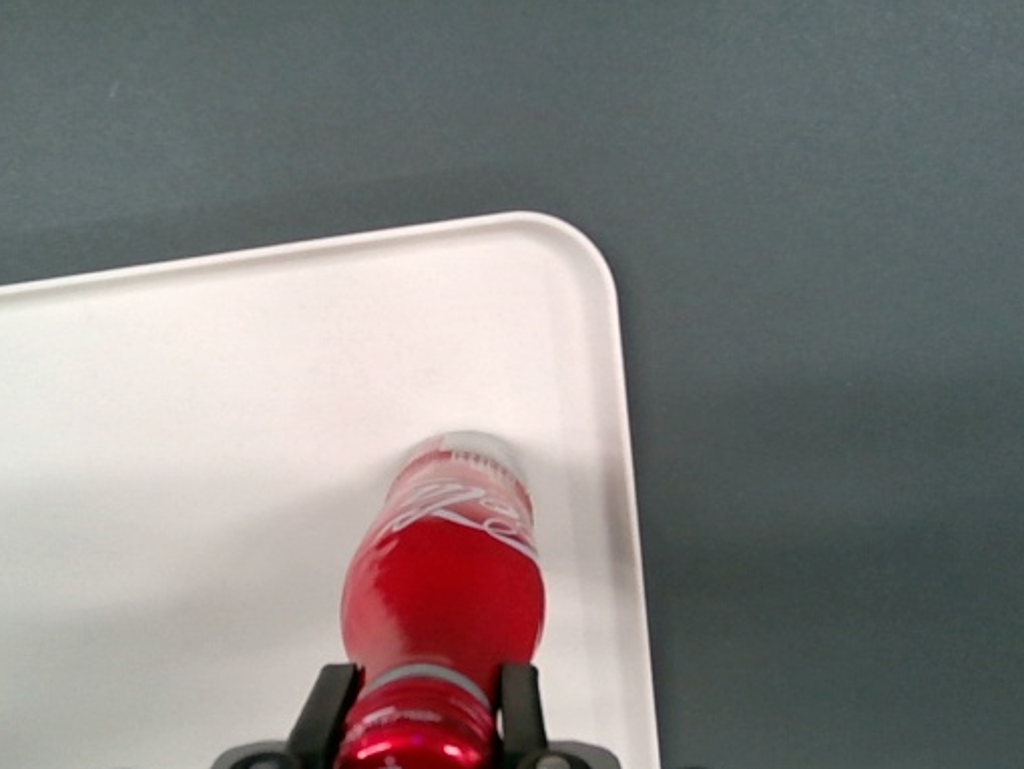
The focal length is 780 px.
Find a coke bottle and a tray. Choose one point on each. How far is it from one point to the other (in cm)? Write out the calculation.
Coke bottle: pixel (442, 601), depth ~ 17.4 cm
Tray: pixel (103, 486), depth ~ 30.7 cm
Difference across the image ~ 14.0 cm
Depth difference = 30.7 - 17.4 = 13.3 cm
Straight-line distance = sqrt(difference across the image**2 + depth difference**2) = sqrt(14.0**2 + 13.3**2) = 19.3 cm
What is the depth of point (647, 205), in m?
0.284
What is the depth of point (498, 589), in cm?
18.3
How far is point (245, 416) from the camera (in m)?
0.300
